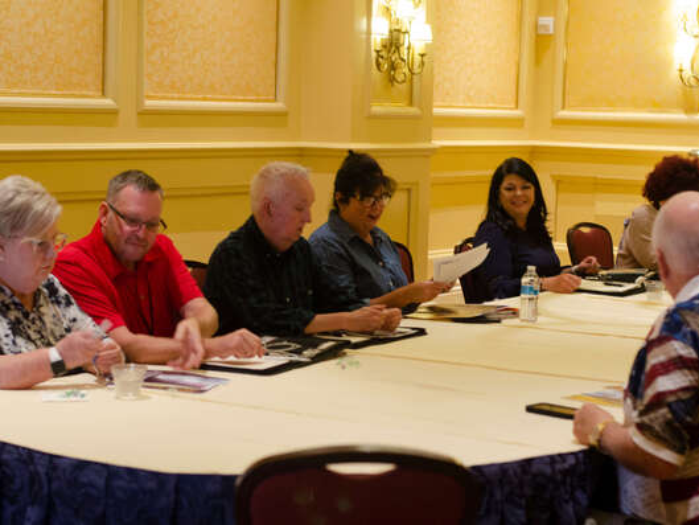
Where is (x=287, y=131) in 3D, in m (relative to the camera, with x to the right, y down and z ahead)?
(-0.41, -0.85, 7.03)

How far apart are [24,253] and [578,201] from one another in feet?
23.7

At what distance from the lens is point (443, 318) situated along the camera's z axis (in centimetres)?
413

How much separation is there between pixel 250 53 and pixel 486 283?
2.59 metres

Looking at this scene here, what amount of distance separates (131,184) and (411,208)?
4.20 m

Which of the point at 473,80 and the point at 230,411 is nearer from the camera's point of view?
the point at 230,411

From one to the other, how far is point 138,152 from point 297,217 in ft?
7.84

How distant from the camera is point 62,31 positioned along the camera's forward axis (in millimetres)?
5592

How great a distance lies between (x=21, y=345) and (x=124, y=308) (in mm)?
710

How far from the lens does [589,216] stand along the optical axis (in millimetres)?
9440

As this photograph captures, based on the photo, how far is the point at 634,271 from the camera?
17.6 feet

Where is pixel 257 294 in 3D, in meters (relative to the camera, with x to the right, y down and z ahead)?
(-0.32, 0.11, 3.73)

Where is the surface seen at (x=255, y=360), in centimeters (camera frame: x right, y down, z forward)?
(-28, 29, 322)

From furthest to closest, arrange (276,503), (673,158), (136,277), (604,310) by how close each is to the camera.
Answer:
(673,158)
(604,310)
(136,277)
(276,503)

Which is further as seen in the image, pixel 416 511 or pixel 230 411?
pixel 230 411

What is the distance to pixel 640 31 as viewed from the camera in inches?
355

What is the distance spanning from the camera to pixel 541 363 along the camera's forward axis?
11.0ft

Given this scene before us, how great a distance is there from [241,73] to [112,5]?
3.58 ft

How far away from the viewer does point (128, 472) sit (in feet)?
7.26

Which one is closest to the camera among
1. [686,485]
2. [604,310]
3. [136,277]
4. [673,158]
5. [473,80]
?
[686,485]

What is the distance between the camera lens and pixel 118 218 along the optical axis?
3499 mm

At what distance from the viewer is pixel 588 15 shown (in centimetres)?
930

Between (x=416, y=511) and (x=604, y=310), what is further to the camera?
(x=604, y=310)
